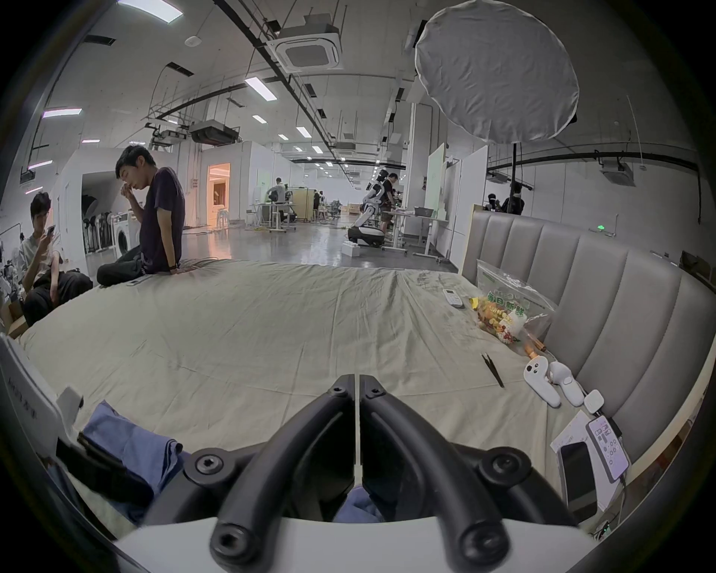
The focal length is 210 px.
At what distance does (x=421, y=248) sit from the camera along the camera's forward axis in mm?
4430

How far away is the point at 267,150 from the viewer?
594.9 cm

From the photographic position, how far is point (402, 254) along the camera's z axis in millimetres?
3641

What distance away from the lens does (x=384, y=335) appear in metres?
0.503

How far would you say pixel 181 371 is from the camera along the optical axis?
29.6 centimetres

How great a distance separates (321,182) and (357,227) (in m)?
3.627

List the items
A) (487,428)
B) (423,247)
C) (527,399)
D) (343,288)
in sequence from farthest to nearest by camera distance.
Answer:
(423,247) → (343,288) → (527,399) → (487,428)

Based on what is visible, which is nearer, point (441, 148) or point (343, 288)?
point (343, 288)

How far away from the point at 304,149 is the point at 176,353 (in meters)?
7.919

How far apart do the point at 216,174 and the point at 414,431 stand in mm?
8285

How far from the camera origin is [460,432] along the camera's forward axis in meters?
0.253

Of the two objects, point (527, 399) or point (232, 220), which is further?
point (232, 220)

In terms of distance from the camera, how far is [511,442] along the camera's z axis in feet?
0.712

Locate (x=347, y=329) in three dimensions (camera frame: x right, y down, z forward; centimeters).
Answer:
(-2.6, 10.6, 51.6)

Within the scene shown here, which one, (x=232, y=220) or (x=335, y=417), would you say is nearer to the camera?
(x=335, y=417)

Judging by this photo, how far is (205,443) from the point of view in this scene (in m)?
0.190

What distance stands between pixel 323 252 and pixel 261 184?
4762 millimetres

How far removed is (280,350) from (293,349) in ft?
0.095

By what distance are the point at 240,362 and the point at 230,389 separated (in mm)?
71

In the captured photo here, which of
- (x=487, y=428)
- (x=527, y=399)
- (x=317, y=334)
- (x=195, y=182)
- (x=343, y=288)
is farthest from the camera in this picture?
(x=195, y=182)

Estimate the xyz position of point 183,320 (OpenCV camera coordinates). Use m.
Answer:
(-0.479, 0.092, 0.448)

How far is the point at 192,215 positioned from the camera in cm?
555.6

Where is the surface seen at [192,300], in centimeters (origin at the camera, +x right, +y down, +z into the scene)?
(-54.7, 4.4, 55.8)
